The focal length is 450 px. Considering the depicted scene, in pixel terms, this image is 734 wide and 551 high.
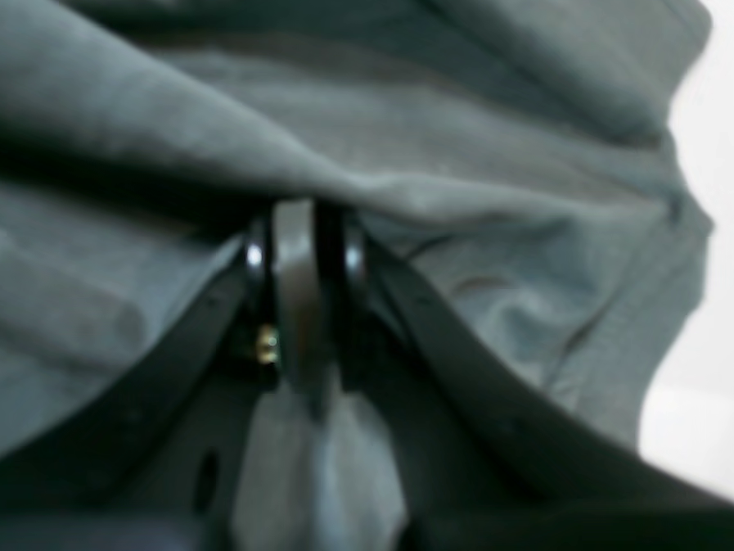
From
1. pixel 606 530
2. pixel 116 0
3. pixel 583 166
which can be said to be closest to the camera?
pixel 606 530

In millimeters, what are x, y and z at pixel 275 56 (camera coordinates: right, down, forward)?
(-23, -56, 112)

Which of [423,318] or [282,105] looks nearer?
[423,318]

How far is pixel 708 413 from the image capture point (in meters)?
0.168

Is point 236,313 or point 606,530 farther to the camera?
point 236,313

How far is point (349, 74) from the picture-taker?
0.119 metres

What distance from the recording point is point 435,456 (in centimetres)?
7.1

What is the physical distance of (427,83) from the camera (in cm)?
12.6

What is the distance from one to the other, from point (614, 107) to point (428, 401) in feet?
0.374

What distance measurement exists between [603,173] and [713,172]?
0.185 feet

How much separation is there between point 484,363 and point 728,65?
173 millimetres

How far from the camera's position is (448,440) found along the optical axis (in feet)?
0.216

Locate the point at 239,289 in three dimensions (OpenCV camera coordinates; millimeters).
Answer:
(-25, 3, 85)

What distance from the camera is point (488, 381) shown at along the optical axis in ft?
0.216

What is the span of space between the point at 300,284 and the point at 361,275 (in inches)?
0.50

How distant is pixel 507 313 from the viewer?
13.2cm

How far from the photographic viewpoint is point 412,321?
0.256 ft

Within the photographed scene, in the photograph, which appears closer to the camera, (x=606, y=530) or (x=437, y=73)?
(x=606, y=530)

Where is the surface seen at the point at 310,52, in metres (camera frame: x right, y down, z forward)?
(-0.015, -0.058, 0.115)

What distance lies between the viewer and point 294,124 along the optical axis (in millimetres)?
113

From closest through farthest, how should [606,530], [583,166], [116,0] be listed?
[606,530] → [116,0] → [583,166]
